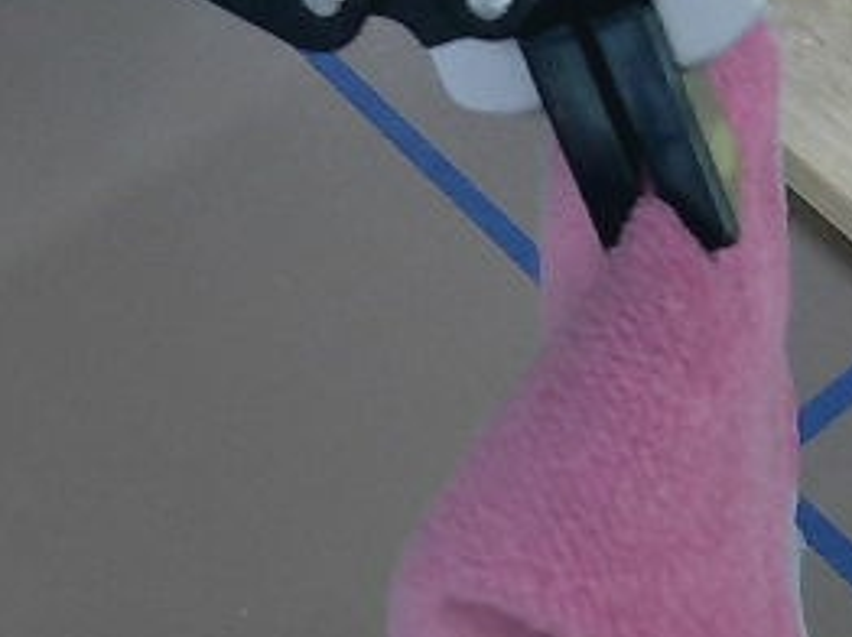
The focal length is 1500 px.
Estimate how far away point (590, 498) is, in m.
0.181
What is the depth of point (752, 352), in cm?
18.9
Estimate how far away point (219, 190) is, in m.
0.540
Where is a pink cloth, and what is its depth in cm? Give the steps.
Location: (609, 531)
Opposite edges: (412, 544), (795, 492)
Apparent size = √((795 - 412)² + (544 - 492)²) = 387 px
Physical size ≈ 5.1 cm
Depth = focal length × physical size / apparent size = 1500 × 5.1 / 387 = 19.8 cm
